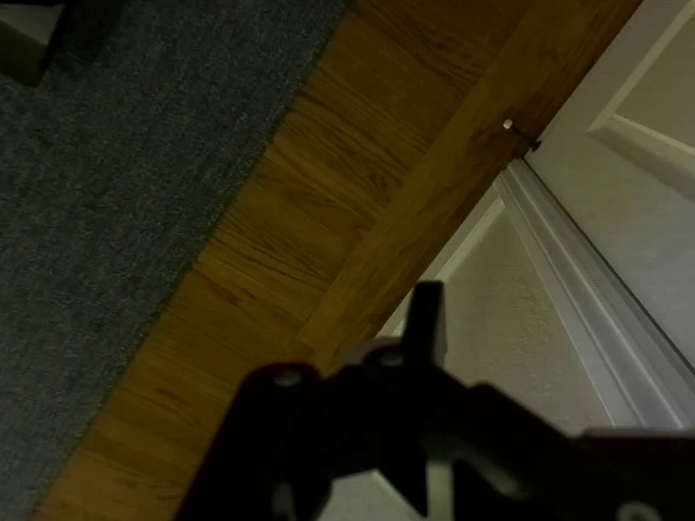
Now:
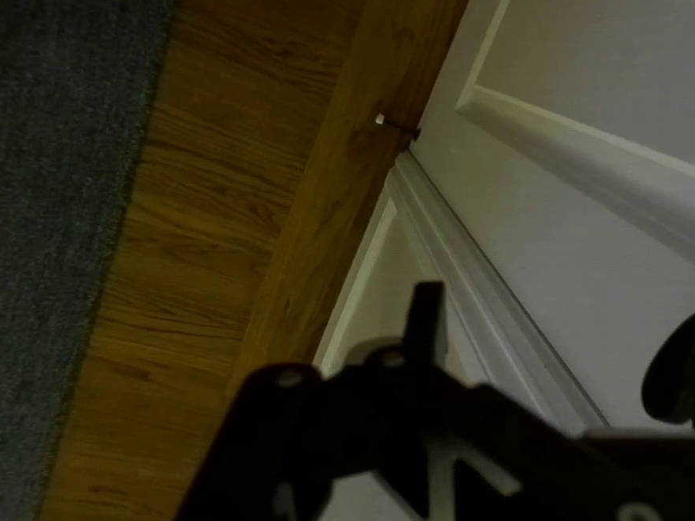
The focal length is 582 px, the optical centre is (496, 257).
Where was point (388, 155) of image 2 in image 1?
[503, 158]
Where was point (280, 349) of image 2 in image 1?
[357, 309]
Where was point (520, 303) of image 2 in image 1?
[641, 309]
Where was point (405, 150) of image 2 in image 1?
[520, 157]
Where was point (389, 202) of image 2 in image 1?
[498, 200]
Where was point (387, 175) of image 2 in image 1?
[497, 176]
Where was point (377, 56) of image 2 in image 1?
[519, 67]
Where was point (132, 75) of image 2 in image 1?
[308, 34]
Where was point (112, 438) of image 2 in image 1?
[189, 349]
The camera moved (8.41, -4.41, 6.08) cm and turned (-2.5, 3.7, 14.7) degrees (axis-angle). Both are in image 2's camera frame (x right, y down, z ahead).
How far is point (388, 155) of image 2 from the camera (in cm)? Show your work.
Match in image 1: (503, 158)
Lens distortion: small
Without the rotation = (503, 158) rotated by (2.5, -3.7, -14.7) degrees = (437, 138)
Parallax in x = 437 − 388 = 49 px
Pixels from centre = 437 − 496 = -59 px
Depth = (focal length × move right − pixels from centre × move ahead) ÷ parallax = (582 × 8.41 − (-59) × 6.08) ÷ 49 = (4894.62 − (-358.72)) ÷ 49 = 5253.34 ÷ 49 = 107.2 cm
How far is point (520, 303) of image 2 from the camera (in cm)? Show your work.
Match in image 1: (641, 309)
Lens distortion: small
Without the rotation = (641, 309) rotated by (2.5, -3.7, -14.7) degrees = (607, 250)
Parallax in x = 607 − 520 = 87 px
Pixels from centre = 607 − 496 = 111 px
Depth = (focal length × move right − pixels from centre × move ahead) ÷ parallax = (582 × 8.41 − 111 × 6.08) ÷ 87 = (4894.62 − 674.88) ÷ 87 = 4219.74 ÷ 87 = 48.5 cm
